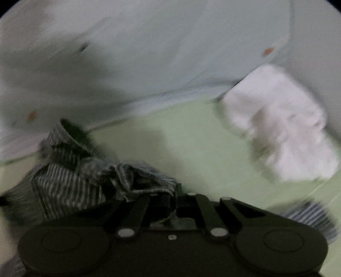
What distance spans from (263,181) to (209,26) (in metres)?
0.411

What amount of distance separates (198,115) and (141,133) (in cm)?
16.6

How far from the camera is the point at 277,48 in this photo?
0.416 meters

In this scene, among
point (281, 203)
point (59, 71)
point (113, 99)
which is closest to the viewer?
point (281, 203)

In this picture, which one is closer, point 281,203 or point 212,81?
point 281,203

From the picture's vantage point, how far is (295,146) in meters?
0.233

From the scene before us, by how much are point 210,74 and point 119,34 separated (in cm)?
29.2

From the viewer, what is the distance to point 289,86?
1.302 feet

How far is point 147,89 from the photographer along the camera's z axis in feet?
1.393

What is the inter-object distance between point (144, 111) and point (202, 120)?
170 millimetres

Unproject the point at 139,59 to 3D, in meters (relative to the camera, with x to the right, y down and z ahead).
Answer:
(-0.088, -0.227, 0.353)

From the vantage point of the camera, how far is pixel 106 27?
0.261 m

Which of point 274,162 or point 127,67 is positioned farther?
point 127,67

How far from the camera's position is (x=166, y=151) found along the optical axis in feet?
1.133

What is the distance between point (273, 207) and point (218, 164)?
0.139m

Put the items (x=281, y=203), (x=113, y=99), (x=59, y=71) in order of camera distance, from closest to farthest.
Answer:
(x=281, y=203) → (x=59, y=71) → (x=113, y=99)

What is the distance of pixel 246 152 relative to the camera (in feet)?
1.051

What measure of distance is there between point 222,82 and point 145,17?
32.1cm

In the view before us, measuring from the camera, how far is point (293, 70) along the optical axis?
43.7 centimetres

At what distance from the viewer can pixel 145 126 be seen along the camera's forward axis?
422 mm

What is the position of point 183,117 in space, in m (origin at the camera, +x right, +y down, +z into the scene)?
(0.027, -0.086, 0.434)

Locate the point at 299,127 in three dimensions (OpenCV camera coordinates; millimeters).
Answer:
(268, -46, 262)

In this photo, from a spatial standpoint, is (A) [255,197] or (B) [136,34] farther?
(B) [136,34]
